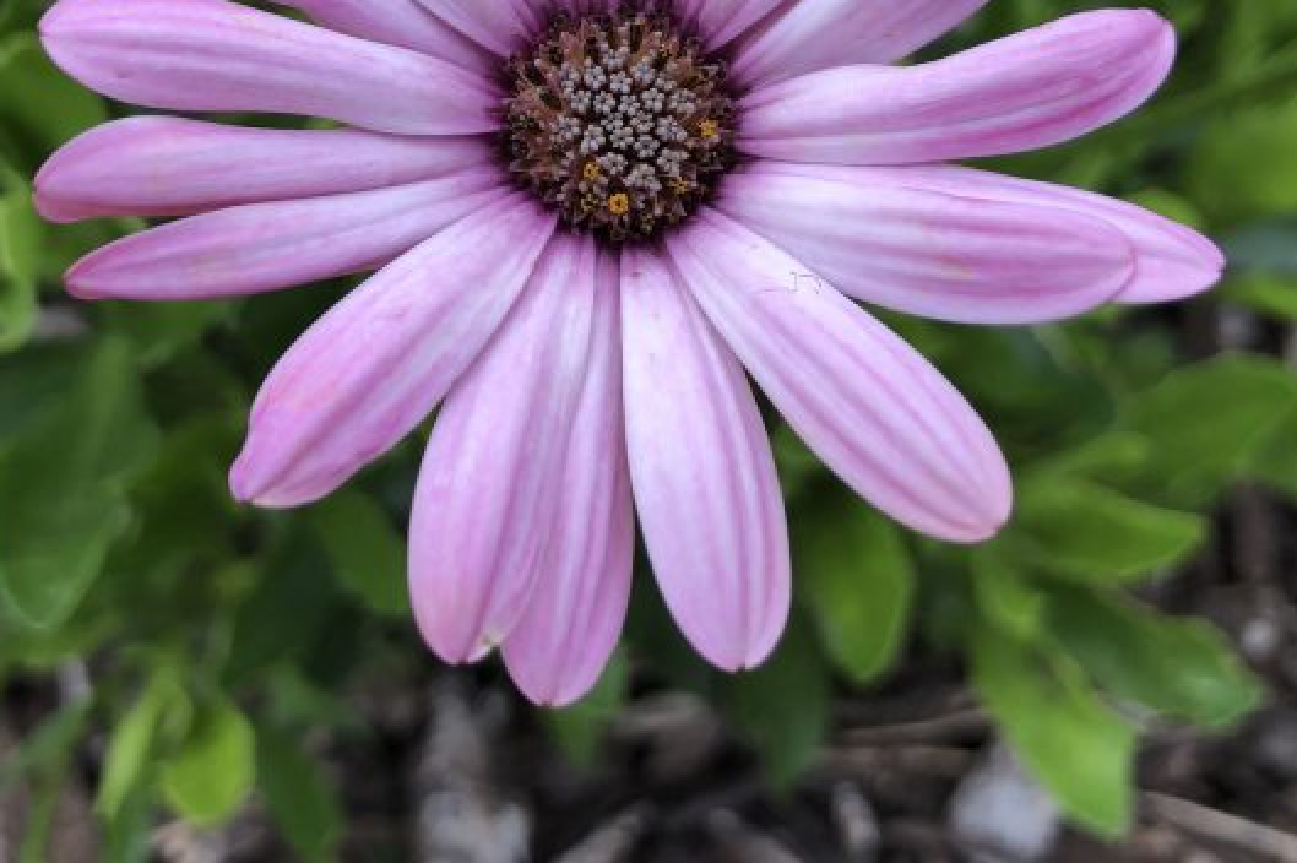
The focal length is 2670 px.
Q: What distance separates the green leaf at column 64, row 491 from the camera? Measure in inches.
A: 6.7 in from the camera.
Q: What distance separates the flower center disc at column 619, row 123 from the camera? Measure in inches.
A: 6.2 in from the camera.
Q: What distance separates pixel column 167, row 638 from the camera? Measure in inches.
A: 8.1 in from the camera.
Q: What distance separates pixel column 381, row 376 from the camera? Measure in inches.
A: 5.3 in from the camera.
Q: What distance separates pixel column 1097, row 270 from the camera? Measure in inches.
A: 5.1 in from the camera.
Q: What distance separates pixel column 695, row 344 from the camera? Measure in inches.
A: 5.7 in from the camera.
